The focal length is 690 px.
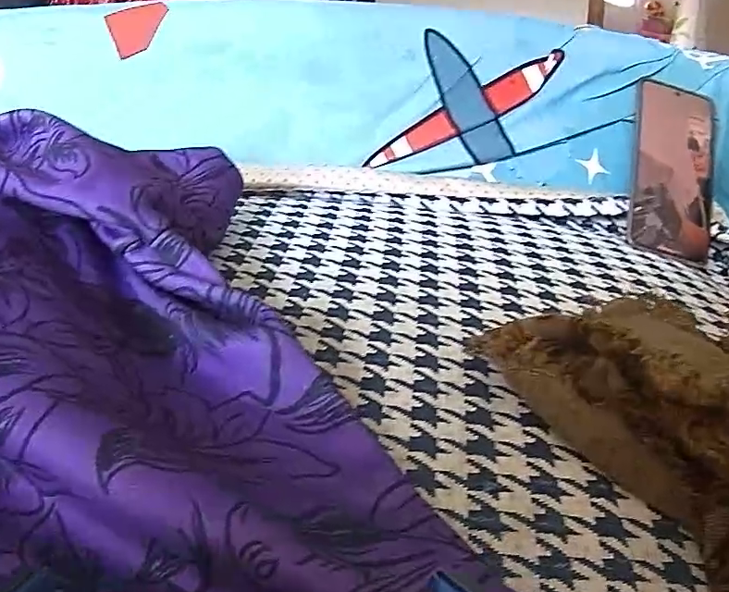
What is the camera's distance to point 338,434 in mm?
264

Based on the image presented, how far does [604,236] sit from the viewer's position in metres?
0.548

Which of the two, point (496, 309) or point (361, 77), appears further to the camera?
point (361, 77)

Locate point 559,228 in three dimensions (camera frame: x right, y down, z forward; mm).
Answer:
(160, -58, 552)

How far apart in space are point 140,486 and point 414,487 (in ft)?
0.347

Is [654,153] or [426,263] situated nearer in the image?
[426,263]

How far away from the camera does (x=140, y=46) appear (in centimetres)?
58.1

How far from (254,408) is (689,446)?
0.567ft

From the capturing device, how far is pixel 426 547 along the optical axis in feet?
0.702

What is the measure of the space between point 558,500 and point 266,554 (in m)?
0.121

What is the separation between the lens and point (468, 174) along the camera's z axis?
0.592 m

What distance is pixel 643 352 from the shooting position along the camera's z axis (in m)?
0.271

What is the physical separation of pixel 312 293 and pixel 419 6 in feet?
1.084

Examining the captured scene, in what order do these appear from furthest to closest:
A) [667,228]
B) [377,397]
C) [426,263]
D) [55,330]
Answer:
[667,228], [426,263], [377,397], [55,330]

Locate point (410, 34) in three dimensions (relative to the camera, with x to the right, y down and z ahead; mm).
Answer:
(47, -231, 582)

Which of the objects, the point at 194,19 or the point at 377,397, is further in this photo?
the point at 194,19

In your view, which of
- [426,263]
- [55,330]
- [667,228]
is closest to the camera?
[55,330]

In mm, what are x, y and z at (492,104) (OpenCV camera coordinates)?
(115, -169, 584)

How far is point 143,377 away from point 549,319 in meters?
0.198

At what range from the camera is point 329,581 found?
0.587 feet

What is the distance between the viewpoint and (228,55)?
582mm

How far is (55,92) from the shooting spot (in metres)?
0.583

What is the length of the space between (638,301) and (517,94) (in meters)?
0.305
